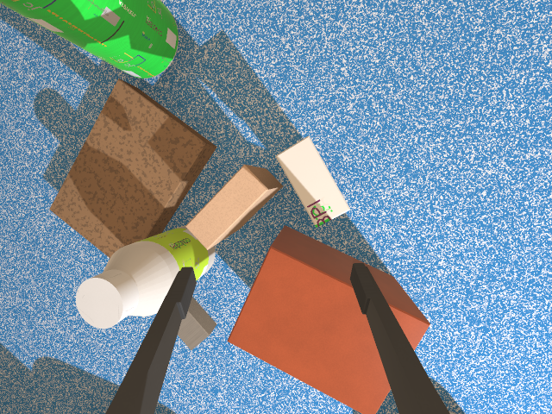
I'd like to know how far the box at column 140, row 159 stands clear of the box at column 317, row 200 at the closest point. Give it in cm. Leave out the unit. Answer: 7
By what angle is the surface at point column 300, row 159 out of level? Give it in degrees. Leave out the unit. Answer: 0
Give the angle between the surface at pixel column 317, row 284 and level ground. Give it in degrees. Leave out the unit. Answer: 0
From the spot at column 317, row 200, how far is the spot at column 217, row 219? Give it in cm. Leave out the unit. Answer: 6
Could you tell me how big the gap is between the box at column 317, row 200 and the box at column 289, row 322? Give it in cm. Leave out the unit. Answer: 2
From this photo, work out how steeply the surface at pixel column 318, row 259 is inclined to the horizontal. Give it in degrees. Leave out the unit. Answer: 90
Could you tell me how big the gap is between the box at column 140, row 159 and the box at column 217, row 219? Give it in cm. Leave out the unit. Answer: 4
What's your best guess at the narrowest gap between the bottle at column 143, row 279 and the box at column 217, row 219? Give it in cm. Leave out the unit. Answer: 3
